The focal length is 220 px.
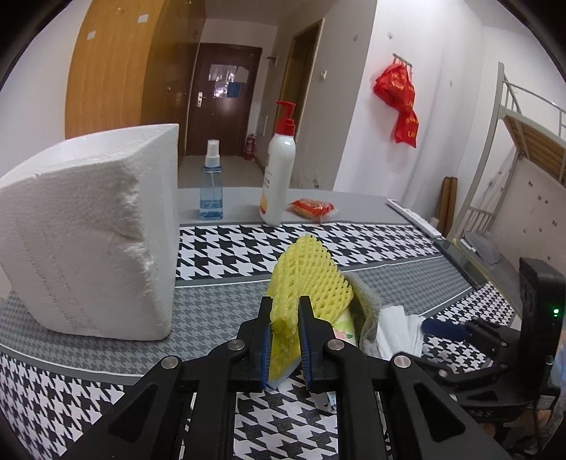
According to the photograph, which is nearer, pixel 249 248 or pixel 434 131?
pixel 249 248

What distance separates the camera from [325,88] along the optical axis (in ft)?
4.53

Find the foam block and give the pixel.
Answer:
(88,230)

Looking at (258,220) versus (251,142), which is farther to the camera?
(251,142)

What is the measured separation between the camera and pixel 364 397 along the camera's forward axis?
0.05 m

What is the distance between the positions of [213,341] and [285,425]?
99 mm

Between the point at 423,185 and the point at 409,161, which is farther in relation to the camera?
the point at 423,185

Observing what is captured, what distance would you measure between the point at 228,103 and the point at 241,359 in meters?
3.83

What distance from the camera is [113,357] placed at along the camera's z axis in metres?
0.13

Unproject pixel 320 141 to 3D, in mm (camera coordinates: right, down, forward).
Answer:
(278, -823, 1550)

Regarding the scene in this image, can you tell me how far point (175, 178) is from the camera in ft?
0.75

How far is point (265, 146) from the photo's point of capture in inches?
113.32

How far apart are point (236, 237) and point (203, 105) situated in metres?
3.59

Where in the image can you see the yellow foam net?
(311, 276)

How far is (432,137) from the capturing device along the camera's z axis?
1.39 m

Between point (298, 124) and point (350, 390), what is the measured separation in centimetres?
221.3

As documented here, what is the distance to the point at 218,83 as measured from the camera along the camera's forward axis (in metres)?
2.66

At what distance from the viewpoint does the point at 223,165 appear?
9.943 ft

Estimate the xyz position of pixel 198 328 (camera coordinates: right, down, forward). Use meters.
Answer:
(-0.082, 0.079, 0.186)
